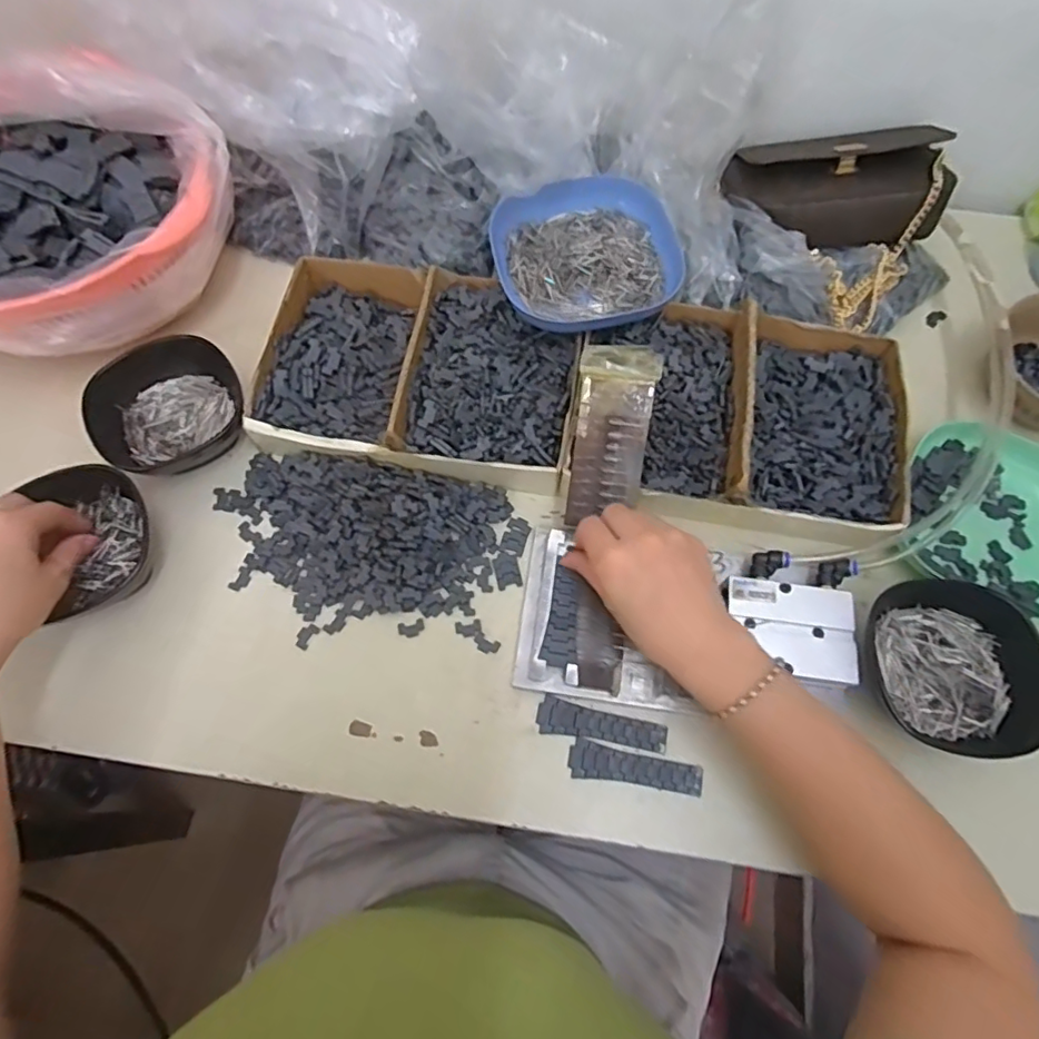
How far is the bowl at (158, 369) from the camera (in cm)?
47.7
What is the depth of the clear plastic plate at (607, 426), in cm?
42.8
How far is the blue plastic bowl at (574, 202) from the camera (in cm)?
49.7
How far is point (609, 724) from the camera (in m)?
0.411
